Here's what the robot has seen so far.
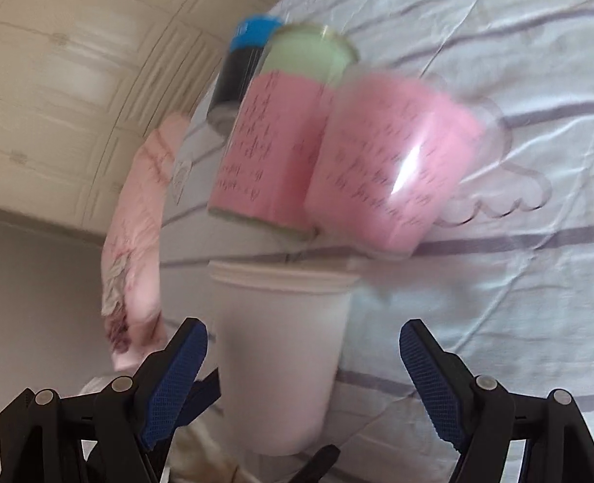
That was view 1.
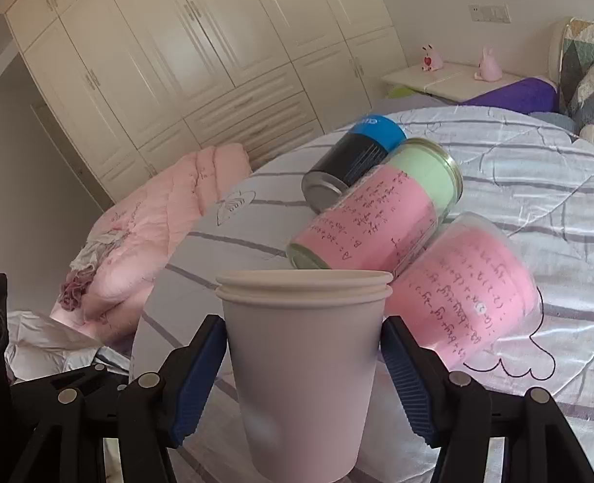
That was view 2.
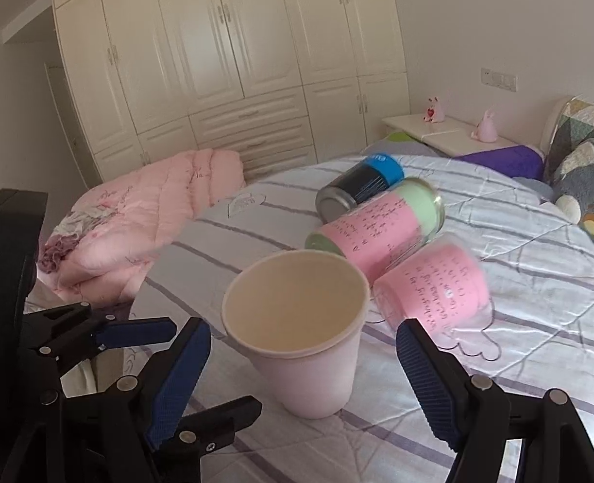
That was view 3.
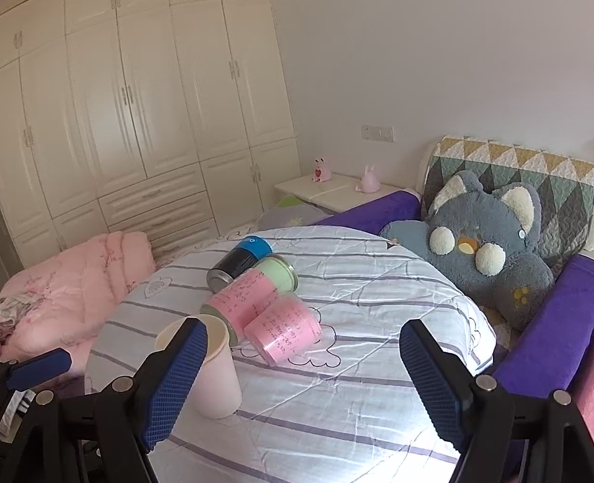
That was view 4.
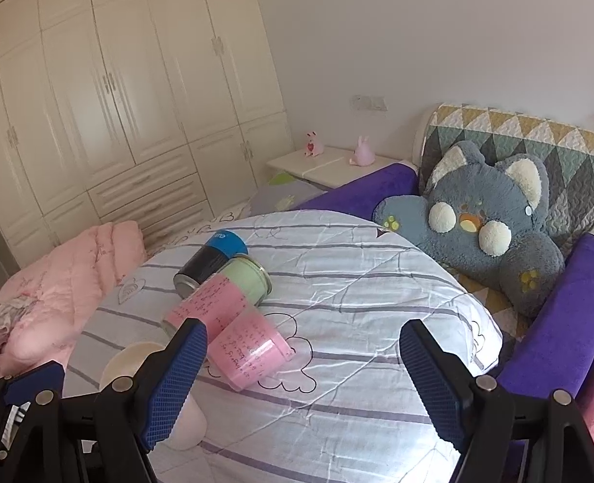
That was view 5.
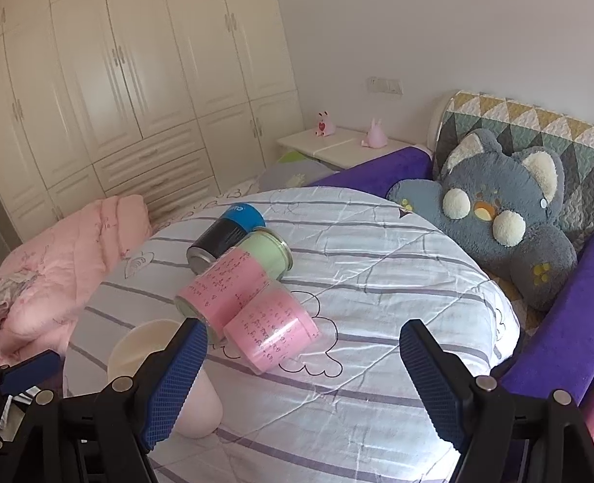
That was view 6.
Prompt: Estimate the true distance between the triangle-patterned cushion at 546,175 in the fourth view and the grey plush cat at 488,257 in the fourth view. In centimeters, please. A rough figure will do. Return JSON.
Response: {"answer_cm": 34}

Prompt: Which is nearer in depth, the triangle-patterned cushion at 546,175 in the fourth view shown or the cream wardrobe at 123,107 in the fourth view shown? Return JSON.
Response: {"answer": "triangle-patterned cushion"}

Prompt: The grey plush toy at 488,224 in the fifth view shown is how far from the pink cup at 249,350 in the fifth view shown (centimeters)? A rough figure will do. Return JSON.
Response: {"answer_cm": 69}

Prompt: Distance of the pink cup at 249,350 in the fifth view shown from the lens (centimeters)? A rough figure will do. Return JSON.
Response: {"answer_cm": 25}

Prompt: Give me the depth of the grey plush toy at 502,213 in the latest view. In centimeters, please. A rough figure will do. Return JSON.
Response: {"answer_cm": 64}

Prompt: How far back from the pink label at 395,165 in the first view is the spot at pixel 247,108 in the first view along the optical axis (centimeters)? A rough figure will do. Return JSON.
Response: {"answer_cm": 6}

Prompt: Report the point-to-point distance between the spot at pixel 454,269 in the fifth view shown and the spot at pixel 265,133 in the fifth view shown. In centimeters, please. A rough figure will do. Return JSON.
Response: {"answer_cm": 181}

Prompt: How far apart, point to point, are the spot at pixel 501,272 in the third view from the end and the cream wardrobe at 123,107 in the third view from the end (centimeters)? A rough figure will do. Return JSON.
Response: {"answer_cm": 221}

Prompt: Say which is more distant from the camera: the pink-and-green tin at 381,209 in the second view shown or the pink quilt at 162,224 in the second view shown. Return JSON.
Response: {"answer": "pink quilt"}

